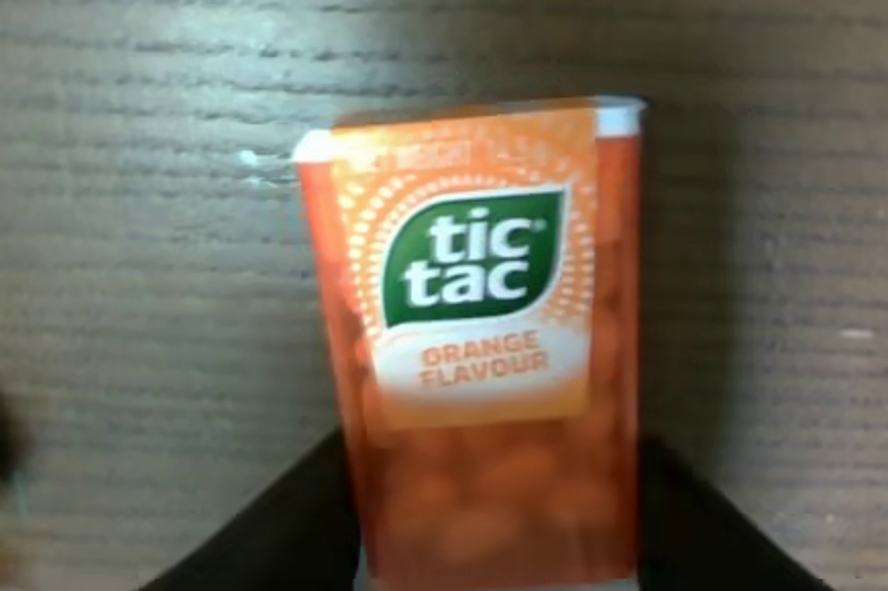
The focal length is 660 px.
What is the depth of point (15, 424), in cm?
9.1
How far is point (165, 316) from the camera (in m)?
0.089
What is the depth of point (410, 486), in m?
0.080
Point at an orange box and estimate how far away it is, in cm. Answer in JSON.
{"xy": [471, 204], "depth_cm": 7.2}
